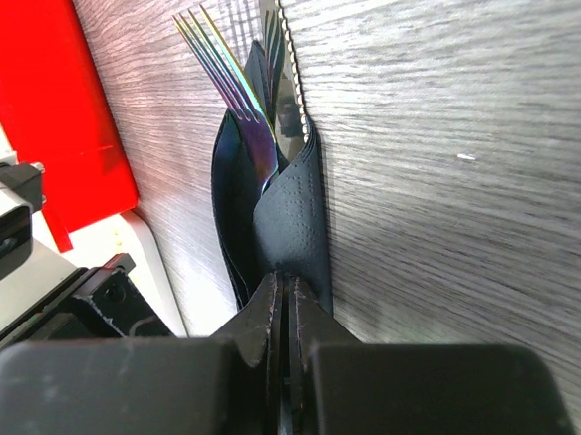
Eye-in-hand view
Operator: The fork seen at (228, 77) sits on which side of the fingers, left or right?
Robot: left
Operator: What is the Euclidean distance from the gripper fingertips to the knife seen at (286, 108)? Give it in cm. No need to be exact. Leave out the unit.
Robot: 6
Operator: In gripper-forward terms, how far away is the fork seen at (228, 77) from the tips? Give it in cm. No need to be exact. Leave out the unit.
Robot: 6
